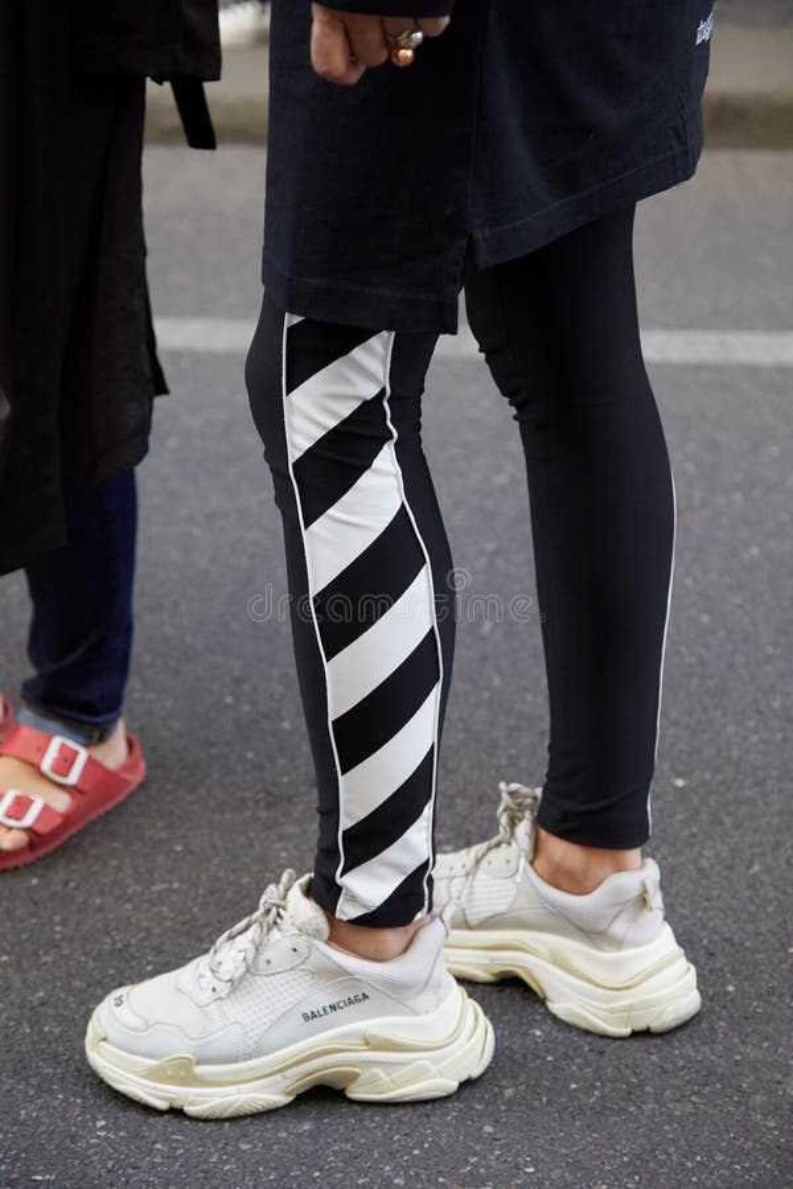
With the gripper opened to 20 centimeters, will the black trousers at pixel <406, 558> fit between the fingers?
no
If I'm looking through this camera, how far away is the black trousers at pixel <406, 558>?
about 190.3 centimeters
